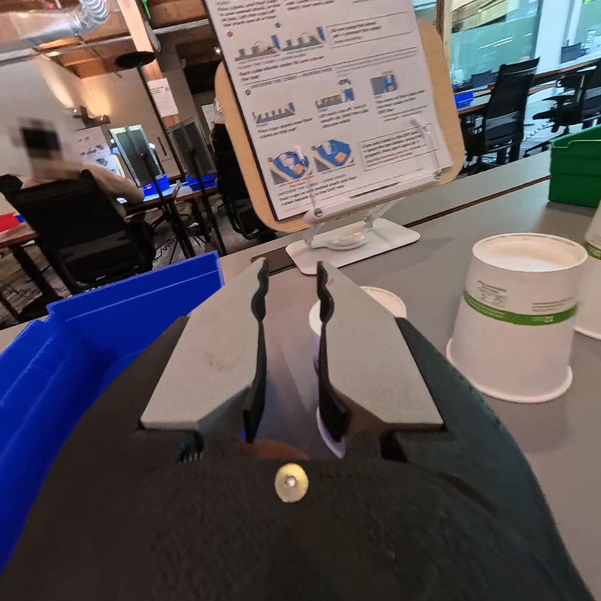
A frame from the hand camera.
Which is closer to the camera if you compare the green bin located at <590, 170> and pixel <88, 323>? Pixel <88, 323> is nearer.
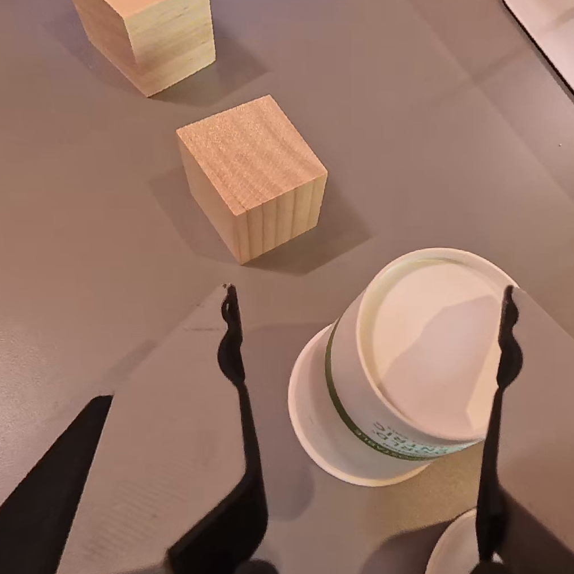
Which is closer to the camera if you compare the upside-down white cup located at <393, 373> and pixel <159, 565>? Pixel <159, 565> is nearer.
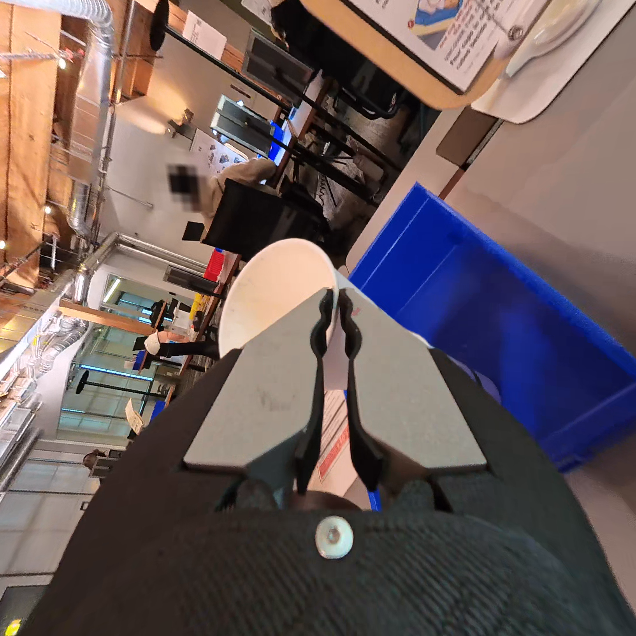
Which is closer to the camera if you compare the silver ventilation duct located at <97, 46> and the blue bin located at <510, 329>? The blue bin is nearer.
